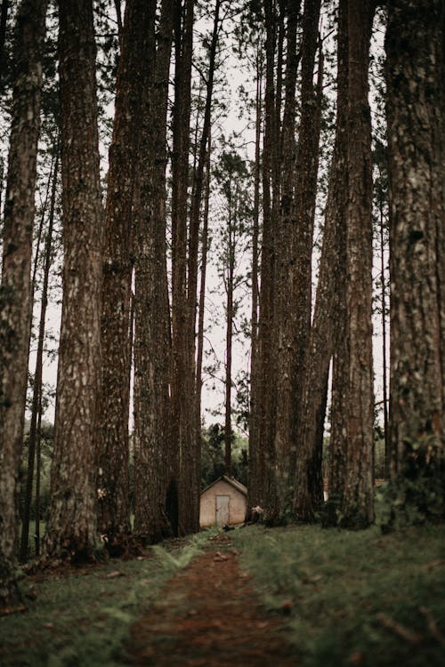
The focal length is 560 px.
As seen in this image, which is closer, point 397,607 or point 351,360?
point 397,607

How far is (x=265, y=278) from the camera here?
16797 mm

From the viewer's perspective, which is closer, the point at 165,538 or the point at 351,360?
the point at 351,360

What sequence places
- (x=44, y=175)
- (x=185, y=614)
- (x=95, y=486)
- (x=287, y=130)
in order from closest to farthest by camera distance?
(x=185, y=614), (x=95, y=486), (x=287, y=130), (x=44, y=175)

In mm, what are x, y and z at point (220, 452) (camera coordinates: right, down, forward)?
(-194, 10380, 49250)

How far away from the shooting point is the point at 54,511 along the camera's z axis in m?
6.80

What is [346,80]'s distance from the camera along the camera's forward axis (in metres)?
9.88

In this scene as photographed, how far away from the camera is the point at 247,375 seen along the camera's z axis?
28.5 metres

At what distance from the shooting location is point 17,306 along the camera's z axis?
5.29 meters

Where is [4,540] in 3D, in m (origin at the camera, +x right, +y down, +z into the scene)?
(-1.89, 1.79, 4.88)

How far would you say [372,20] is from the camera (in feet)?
33.3

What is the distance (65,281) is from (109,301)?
1.07 m

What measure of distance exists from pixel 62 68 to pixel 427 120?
15.7 feet

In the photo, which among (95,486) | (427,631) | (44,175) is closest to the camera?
(427,631)

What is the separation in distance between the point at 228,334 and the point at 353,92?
19304 millimetres

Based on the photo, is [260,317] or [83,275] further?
[260,317]

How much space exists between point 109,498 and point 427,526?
468cm

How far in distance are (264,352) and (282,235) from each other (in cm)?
337

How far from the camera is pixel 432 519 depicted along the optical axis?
475 cm

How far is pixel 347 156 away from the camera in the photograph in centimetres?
862

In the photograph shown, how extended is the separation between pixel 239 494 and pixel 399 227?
40.2m

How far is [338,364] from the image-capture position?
8.30m

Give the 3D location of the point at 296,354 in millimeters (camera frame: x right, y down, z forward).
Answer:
(1585, 446, 12023)
